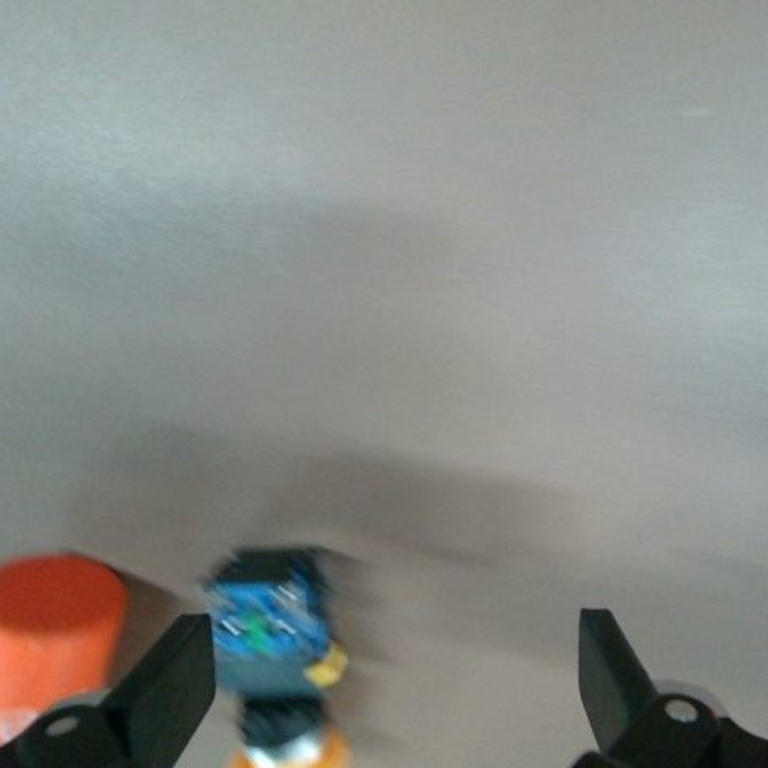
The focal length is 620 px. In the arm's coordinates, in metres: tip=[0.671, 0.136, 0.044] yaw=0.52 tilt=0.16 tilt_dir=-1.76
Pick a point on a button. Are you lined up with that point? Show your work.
Button: pixel (271, 628)
Going straight down, the gripper lands at: (424, 539)
Error right in the picture ≈ -0.046 m
Error up in the picture ≈ -0.018 m
Picture right, in the arm's axes = (cos(yaw), sin(yaw)) = (cos(0.52), sin(0.52)) = (0.868, 0.497)
Picture up, in the arm's axes = (-sin(yaw), cos(yaw)) = (-0.497, 0.868)
Move = error right × picture right + error up × picture up = -0.046 × (0.868, 0.497) + (-0.018) × (-0.497, 0.868) = (-0.031, -0.038) m
New position = tip + move = (0.671, 0.136) + (-0.031, -0.038) = (0.640, 0.098) m
Length of the move = √((-0.031)² + (-0.038)²) = 0.049 m
Lined up (within 0.02 m)? 0.049 ≥ 0.02, so no
